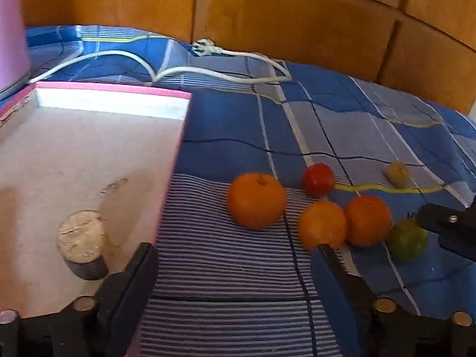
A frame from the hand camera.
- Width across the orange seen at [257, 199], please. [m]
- 0.039 m
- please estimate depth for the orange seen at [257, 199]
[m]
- 0.184 m
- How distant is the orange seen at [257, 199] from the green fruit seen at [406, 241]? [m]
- 0.119 m
